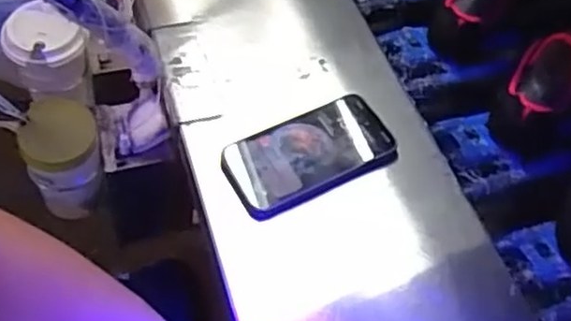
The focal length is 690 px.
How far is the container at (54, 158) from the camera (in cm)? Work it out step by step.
Endpoints: (52, 96), (69, 219)
Physical size: about 13.1 cm
Apparent size = sqrt((69 - 52)^2 + (219 - 96)^2) = 124 px
Distance = focal length * physical size / apparent size = 690 * 13.1 / 124 = 72.9 cm
